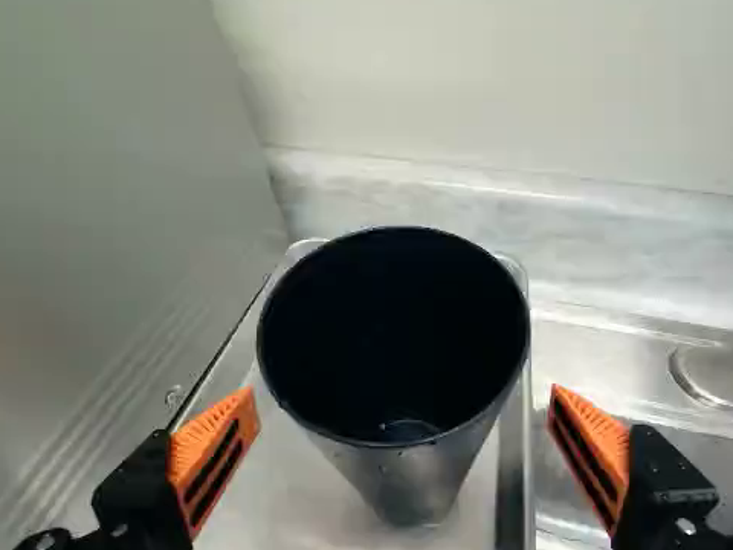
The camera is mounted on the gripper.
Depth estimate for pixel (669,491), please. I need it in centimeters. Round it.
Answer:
9 centimeters
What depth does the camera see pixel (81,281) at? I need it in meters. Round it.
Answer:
0.19 meters
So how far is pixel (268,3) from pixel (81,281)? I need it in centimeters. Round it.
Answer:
24 centimeters
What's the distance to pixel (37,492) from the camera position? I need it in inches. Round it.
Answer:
7 inches
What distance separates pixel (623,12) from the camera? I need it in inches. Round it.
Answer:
9 inches
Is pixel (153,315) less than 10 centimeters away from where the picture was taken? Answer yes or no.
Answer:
no
